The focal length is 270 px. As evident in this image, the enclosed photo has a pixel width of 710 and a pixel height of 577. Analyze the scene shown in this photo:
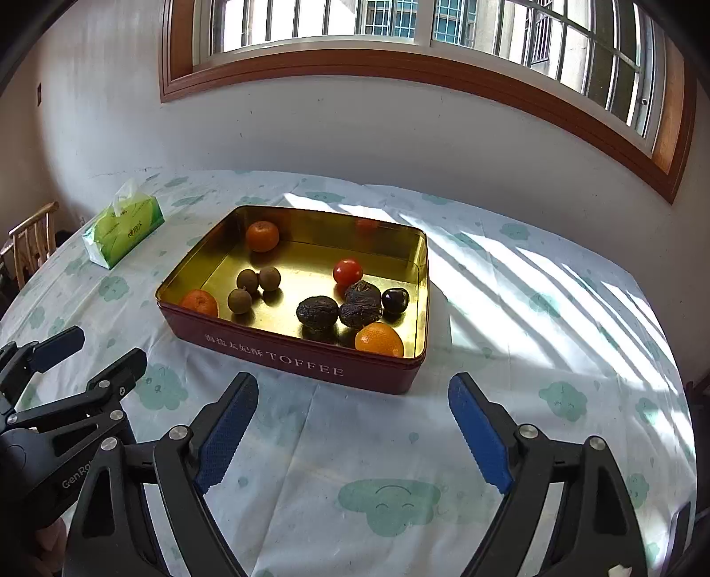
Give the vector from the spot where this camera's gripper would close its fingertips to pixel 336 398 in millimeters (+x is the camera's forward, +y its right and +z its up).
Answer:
(74, -15, -39)

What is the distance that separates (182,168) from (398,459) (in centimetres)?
99.0

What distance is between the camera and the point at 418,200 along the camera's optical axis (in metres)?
0.451

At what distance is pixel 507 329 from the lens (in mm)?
263

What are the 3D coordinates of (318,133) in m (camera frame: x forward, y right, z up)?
(0.557, -0.084, 0.399)

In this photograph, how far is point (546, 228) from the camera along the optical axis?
0.541 meters

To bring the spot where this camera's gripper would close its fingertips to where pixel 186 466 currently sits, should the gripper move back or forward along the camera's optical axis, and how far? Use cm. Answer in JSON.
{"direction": "back", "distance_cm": 7.4}

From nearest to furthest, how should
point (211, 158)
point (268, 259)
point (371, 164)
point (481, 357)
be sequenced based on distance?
point (481, 357) < point (268, 259) < point (371, 164) < point (211, 158)

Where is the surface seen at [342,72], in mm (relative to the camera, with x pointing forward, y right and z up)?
(431, -25, 490)

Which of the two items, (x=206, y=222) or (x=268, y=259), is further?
(x=206, y=222)

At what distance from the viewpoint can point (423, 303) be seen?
23.5 cm

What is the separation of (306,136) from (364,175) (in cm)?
17.6

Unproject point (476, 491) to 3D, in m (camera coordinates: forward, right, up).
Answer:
(0.151, 0.090, -0.140)

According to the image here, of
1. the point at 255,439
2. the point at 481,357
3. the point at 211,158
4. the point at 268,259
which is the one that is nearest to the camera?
the point at 255,439

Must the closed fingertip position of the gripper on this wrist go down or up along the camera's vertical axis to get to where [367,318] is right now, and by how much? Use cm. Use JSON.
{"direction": "up", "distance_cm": 2.3}

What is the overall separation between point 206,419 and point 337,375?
0.441 ft

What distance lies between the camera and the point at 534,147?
430 mm

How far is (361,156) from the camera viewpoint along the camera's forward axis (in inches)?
22.60

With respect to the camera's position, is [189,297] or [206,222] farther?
[206,222]

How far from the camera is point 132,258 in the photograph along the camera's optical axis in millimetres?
308

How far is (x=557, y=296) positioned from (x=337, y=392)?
1.077 feet

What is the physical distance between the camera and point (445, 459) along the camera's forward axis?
17.2 cm

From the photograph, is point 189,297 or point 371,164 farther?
point 371,164

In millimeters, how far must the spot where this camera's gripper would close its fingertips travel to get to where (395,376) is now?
69

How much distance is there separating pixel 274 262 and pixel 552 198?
622 millimetres

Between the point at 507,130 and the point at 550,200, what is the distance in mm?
197

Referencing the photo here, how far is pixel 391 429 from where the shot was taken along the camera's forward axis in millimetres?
188
